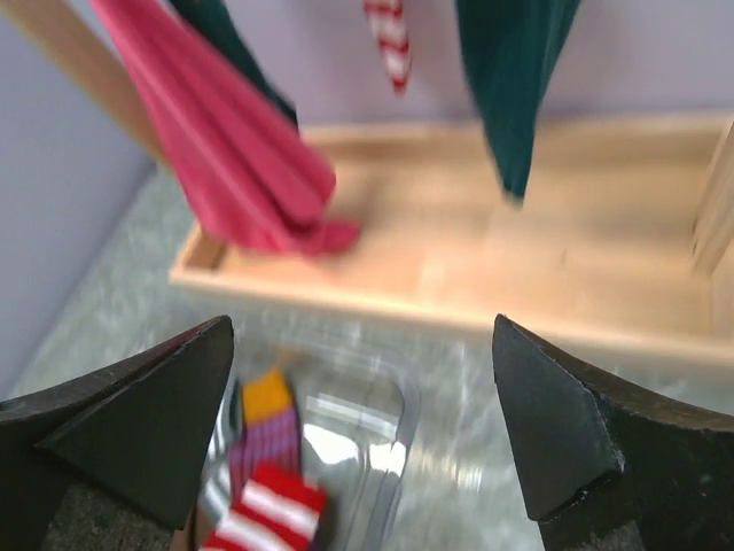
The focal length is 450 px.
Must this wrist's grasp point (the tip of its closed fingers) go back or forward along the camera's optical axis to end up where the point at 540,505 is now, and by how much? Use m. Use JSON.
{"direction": "back", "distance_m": 0.045}

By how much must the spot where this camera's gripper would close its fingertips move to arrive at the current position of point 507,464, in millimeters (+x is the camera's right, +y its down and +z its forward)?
(113, 137, 217)

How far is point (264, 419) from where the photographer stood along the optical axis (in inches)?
17.55

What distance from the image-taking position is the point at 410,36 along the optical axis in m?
0.46

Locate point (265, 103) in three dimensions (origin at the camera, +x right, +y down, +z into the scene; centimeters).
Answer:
(-10.0, -15.4, 40.8)

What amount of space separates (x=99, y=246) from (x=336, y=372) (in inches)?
20.58

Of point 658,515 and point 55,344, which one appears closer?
point 658,515

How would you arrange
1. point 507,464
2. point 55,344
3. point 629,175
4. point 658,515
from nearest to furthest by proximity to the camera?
point 658,515, point 507,464, point 629,175, point 55,344

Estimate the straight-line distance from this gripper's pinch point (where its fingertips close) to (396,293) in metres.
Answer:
0.33

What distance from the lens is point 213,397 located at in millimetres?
132

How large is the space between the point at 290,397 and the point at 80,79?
354 mm

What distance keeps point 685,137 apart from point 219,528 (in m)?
0.55

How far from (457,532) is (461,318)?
0.17 meters

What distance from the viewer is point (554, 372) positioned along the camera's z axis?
0.10m

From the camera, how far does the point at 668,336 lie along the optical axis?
0.33 m

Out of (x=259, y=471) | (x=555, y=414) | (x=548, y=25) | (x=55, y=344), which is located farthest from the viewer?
(x=55, y=344)

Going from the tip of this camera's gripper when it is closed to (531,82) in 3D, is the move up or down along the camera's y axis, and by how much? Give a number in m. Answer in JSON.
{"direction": "up", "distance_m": 0.103}

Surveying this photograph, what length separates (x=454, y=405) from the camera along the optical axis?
404 millimetres

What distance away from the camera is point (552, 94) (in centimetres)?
46.1

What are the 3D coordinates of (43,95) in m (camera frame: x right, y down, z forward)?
(-0.483, -0.257, 0.646)

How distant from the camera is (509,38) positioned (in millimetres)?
184

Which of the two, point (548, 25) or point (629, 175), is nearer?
point (548, 25)

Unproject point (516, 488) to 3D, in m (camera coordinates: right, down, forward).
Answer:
(0.112, 0.171, 0.356)

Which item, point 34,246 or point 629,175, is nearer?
point 629,175

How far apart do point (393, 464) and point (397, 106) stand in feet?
1.30

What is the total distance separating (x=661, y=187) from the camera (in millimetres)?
433

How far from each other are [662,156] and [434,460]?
1.210 ft
